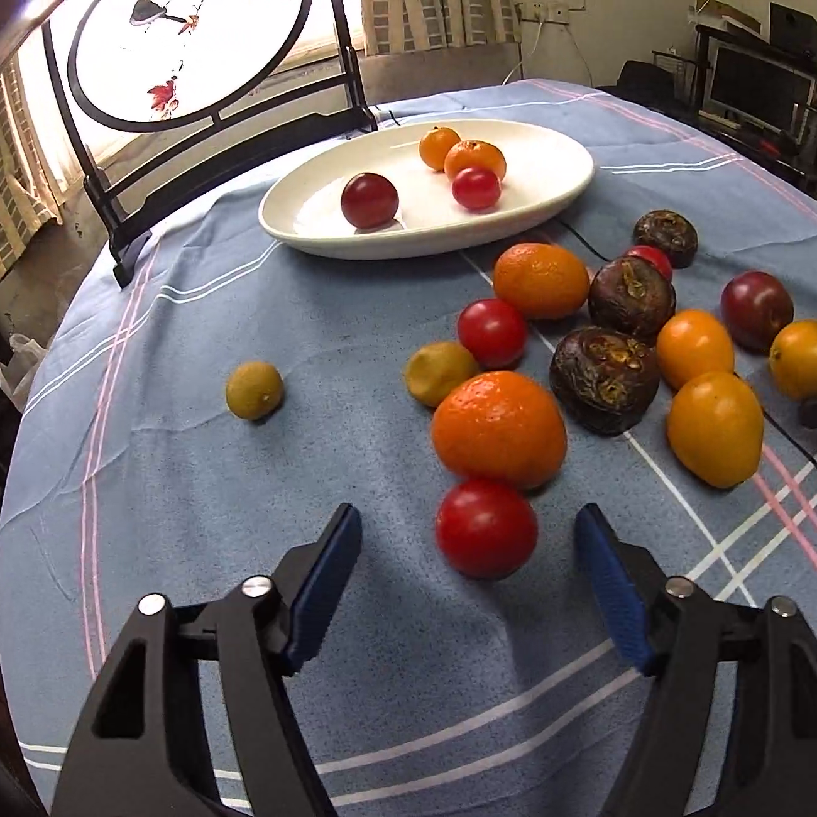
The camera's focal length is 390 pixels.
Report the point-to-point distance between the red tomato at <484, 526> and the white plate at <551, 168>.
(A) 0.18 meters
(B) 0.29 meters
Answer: (B) 0.29 meters
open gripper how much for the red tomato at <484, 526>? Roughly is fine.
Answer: 0.03 meters
